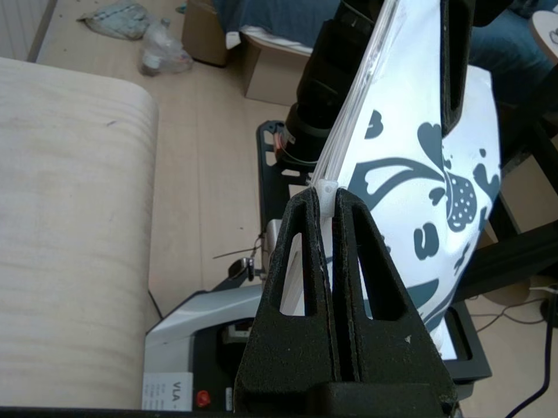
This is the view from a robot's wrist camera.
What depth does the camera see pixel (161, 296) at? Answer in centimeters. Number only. 104.8
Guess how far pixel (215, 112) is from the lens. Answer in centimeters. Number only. 156.3
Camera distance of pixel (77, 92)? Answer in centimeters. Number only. 38.6
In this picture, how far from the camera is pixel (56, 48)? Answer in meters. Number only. 1.450
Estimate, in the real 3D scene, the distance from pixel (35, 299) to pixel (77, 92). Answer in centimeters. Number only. 21.7
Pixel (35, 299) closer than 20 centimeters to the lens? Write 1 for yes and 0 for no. 0
